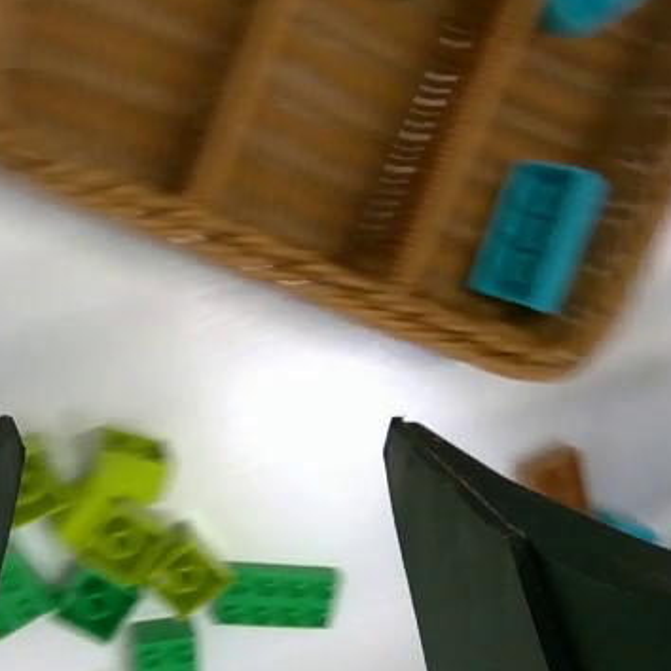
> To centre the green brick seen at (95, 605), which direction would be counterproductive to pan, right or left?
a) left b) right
b
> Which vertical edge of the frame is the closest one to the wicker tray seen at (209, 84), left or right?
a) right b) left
b
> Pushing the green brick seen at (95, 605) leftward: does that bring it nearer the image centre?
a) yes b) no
b
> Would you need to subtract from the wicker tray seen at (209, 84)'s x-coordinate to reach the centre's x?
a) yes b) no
b
